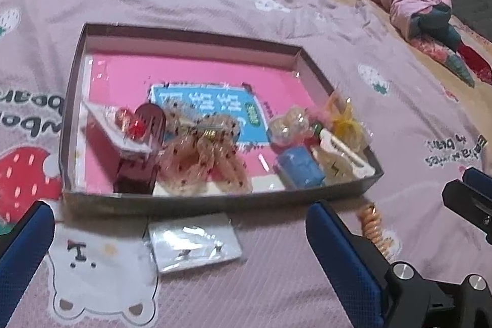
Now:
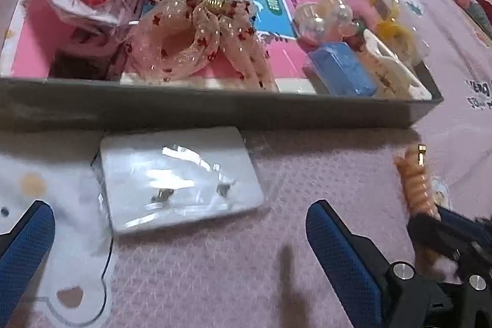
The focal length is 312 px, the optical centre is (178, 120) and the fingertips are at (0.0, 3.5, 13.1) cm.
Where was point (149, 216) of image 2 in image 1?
[177, 263]
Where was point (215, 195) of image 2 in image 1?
[213, 251]
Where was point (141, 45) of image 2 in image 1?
[166, 165]
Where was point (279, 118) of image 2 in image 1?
[251, 206]
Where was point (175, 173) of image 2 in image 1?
[190, 241]
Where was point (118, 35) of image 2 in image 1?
[151, 158]
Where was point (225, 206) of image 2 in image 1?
[219, 257]
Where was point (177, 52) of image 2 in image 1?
[188, 167]
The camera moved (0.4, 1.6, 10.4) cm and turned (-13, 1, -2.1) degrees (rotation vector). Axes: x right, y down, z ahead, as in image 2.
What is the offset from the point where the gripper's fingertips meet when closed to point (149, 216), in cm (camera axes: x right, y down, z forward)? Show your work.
In image 1: (177, 263)
Lens distortion: too large to triangulate
Depth ≈ 11.3 cm
Right of the camera = (x - centre x) × depth / focal length = (149 - 178) × 11.3 / 312 = -1.1 cm
Down from the camera = (y - centre y) × depth / focal length = (216 - 120) × 11.3 / 312 = 3.5 cm
From the fingertips = (right, down, depth) - fingertips = (-1.1, 3.5, 11.3) - (0.0, 3.5, 13.1) = (-1.1, 0.0, -1.8) cm
Is that point where the fingertips would close? yes
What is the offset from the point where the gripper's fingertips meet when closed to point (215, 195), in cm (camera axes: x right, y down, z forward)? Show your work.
In image 1: (213, 251)
Lens distortion: too large to triangulate
Depth ≈ 12.3 cm
Right of the camera = (x - centre x) × depth / focal length = (215 - 178) × 12.3 / 312 = 1.5 cm
Down from the camera = (y - centre y) × depth / focal length = (195 - 120) × 12.3 / 312 = 3.0 cm
From the fingertips = (right, down, depth) - fingertips = (1.5, 3.0, 12.3) - (0.0, 3.5, 13.1) = (1.5, -0.5, -0.8) cm
Is that point where the fingertips would close? yes
